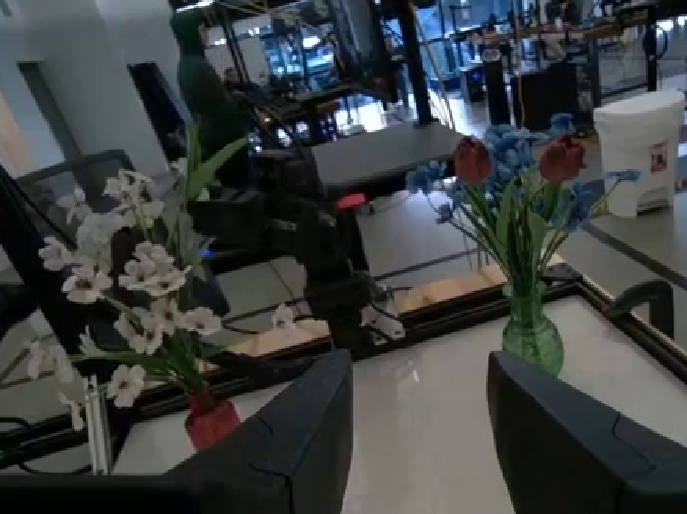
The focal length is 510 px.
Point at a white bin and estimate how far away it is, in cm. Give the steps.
Position in the image: (640, 133)
Edges: (637, 96), (652, 208)
Size in pixels = √((652 - 637)² + (208 - 96)²) = 113 px
Actual size ≈ 66.2 cm
Distance from the camera = focal length · actual size / size in pixels = 510 · 66.2 / 113 = 298.8 cm
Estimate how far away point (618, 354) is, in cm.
65.2
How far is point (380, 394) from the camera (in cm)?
69.8
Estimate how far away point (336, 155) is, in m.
1.531
